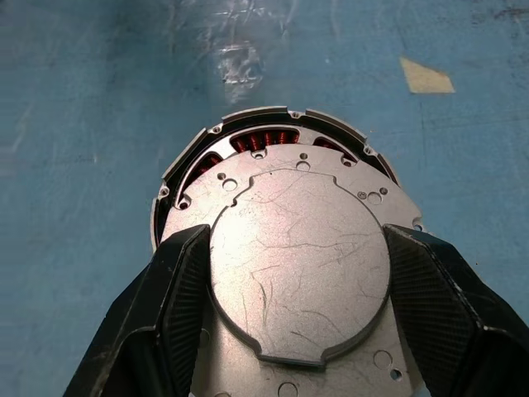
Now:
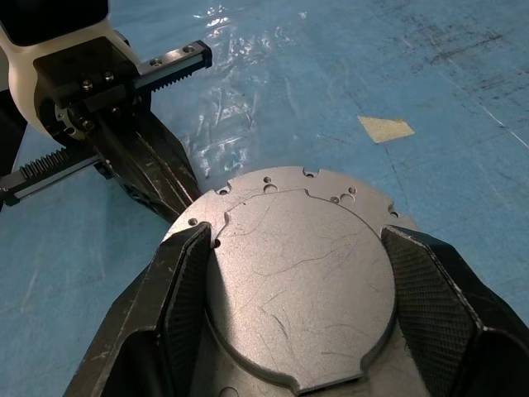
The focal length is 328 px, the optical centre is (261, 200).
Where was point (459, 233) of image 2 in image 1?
[467, 205]
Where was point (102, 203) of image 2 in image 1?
[102, 81]
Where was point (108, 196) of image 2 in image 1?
[110, 74]
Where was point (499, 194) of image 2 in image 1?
[518, 177]
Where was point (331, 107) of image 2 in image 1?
[374, 38]
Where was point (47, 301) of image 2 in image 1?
[30, 171]
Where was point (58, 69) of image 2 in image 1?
out of view
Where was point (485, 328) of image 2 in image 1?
on the gripper
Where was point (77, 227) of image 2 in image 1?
[70, 100]
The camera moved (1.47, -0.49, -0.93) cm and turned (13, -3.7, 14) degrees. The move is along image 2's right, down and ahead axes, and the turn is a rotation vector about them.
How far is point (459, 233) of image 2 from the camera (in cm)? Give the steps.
Match in image 1: (467, 205)
Lens distortion: small
With the camera's turn undone = (467, 205) rotated by (-13, 3.7, -14) degrees = (504, 226)
Parallax in x = 504 − 459 = 45 px
Pixels from centre = 504 − 261 = 243 px
Depth = (focal length × move right − pixels from centre × move ahead) ÷ parallax = (328 × 1.47 − 243 × (-0.93)) ÷ 45 = (482.16 − (-225.99)) ÷ 45 = 708.15 ÷ 45 = 15.7 cm
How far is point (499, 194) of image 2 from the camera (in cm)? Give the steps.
Match in image 1: (518, 177)
Lens distortion: small
With the camera's turn undone = (518, 177) rotated by (-13, 3.7, -14) degrees = (546, 185)
Parallax in x = 546 − 499 = 47 px
Pixels from centre = 546 − 261 = 285 px
Depth = (focal length × move right − pixels from centre × move ahead) ÷ parallax = (328 × 1.47 − 285 × (-0.93)) ÷ 47 = (482.16 − (-265.05)) ÷ 47 = 747.21 ÷ 47 = 15.9 cm
